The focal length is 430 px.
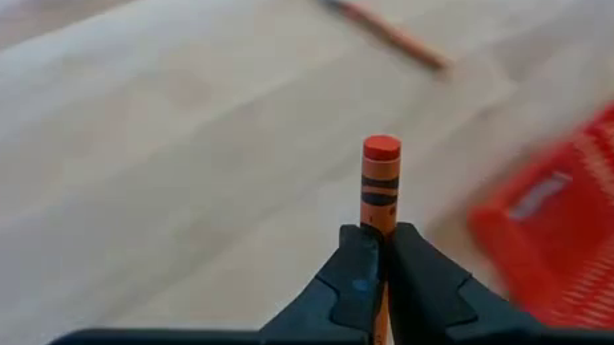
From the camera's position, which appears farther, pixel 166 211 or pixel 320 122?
pixel 320 122

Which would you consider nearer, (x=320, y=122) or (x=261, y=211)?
(x=261, y=211)

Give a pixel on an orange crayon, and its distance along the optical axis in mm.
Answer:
(379,182), 96 mm

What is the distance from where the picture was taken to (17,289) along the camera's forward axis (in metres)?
0.228

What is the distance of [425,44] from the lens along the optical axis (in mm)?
328

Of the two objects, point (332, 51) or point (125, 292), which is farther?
point (332, 51)

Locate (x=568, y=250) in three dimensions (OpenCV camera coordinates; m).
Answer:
(0.204, 0.061, 0.319)

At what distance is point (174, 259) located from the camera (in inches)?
9.83

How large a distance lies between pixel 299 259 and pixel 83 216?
0.123 meters

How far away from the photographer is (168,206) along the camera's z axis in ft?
0.835

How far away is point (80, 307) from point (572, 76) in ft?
1.343

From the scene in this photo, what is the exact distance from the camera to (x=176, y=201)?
256 mm

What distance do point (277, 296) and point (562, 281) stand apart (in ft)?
0.713

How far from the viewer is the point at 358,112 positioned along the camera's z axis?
30.0 centimetres

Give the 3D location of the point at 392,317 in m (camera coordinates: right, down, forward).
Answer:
(0.017, 0.029, 0.086)

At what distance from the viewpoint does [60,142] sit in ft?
0.811

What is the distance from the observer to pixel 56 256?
23.5 centimetres

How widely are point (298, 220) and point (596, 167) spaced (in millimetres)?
251
